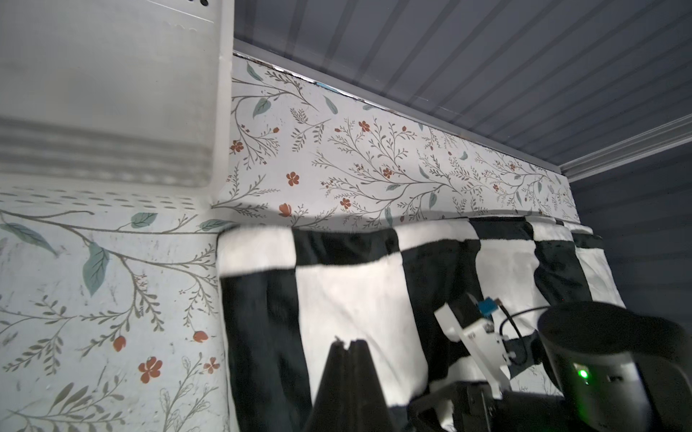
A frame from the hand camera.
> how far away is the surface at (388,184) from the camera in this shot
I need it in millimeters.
358
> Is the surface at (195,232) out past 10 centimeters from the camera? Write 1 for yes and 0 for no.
1
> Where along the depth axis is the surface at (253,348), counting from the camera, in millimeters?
219
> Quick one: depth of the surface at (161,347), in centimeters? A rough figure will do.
21
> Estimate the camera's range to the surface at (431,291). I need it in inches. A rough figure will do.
13
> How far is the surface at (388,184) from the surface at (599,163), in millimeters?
612
